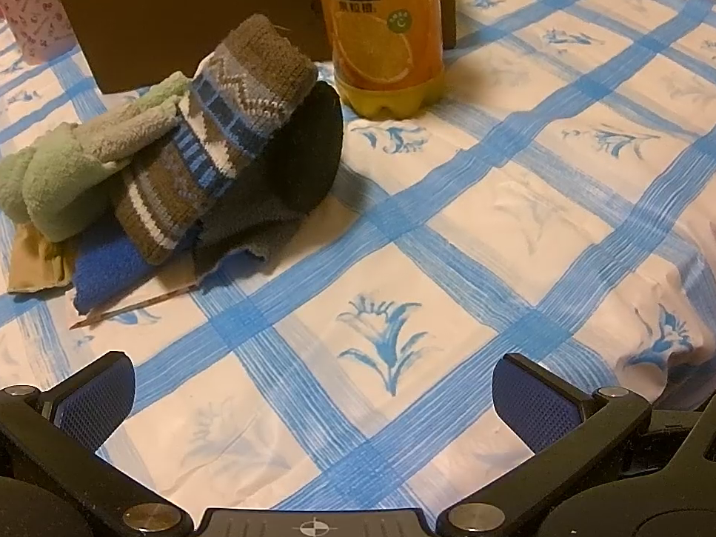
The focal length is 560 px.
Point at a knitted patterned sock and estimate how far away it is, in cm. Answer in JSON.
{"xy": [246, 88], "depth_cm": 28.2}
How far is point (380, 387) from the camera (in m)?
0.261
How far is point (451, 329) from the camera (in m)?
0.276
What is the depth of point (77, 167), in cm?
29.4
